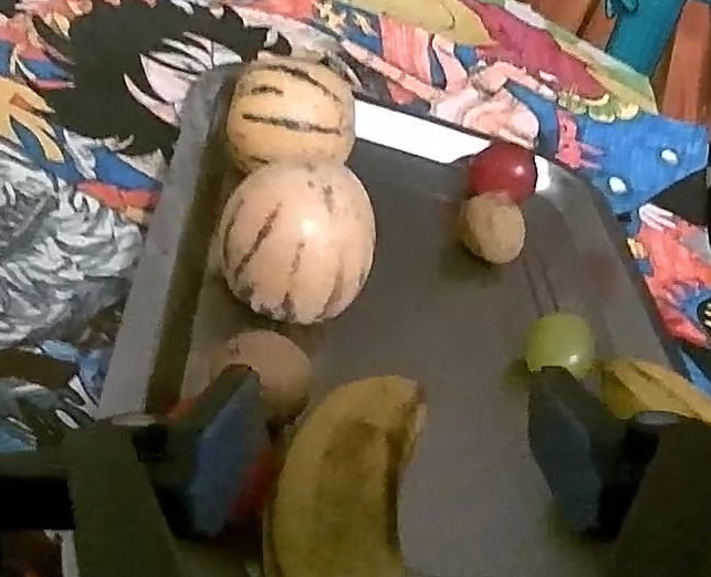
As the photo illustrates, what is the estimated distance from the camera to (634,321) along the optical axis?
326 millimetres

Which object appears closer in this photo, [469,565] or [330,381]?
[469,565]

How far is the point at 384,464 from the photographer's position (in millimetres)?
193

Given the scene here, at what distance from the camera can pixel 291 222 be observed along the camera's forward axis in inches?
9.62

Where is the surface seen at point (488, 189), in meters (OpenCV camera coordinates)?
(0.060, -0.045, 0.368)

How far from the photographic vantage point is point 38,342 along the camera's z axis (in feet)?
0.703

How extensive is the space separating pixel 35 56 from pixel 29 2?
0.202 feet

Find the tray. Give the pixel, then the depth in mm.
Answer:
(477,304), 316 mm

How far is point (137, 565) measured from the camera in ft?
0.236

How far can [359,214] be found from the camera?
0.842ft

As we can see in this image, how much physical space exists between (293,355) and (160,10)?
0.887 feet

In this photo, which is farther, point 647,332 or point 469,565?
point 647,332

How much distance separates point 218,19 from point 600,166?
0.232 m

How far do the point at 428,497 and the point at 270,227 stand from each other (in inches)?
3.64

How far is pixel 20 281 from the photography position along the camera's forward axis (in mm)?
232

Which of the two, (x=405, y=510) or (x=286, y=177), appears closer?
(x=405, y=510)

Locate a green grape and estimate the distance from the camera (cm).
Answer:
[560,343], 28.3 cm

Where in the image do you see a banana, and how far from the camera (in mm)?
[349, 486], 184 mm

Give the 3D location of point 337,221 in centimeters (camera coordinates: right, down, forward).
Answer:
(-0.5, -2.0, 24.9)

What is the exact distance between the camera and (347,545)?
17.1 centimetres
